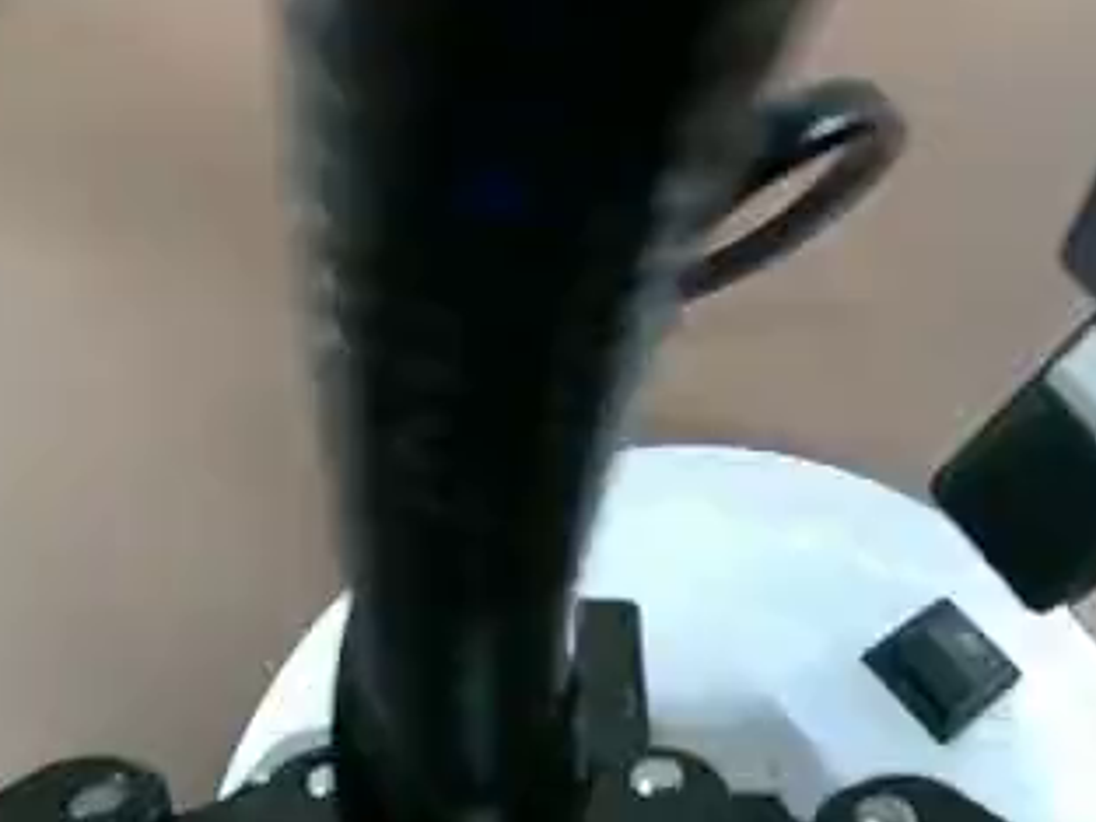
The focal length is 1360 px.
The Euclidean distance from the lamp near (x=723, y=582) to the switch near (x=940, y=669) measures 3.4 cm.
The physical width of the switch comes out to 1.6 cm.
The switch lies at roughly 19.9 cm from the camera.
